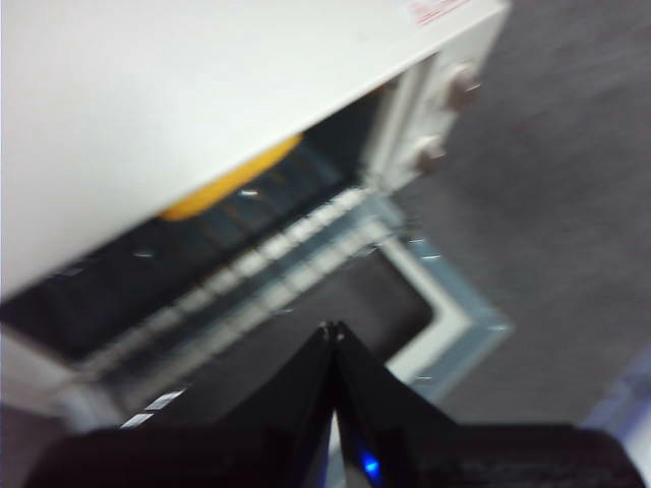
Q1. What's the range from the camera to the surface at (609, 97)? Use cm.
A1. Roughly 52.8 cm.

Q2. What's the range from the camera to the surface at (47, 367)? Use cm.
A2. Roughly 26.1 cm.

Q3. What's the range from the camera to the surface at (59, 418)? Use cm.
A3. Roughly 34.3 cm.

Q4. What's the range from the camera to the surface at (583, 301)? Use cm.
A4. Roughly 42.2 cm.

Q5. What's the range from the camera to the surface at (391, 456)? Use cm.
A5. Roughly 6.1 cm.

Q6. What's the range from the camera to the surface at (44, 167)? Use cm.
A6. Roughly 21.2 cm.

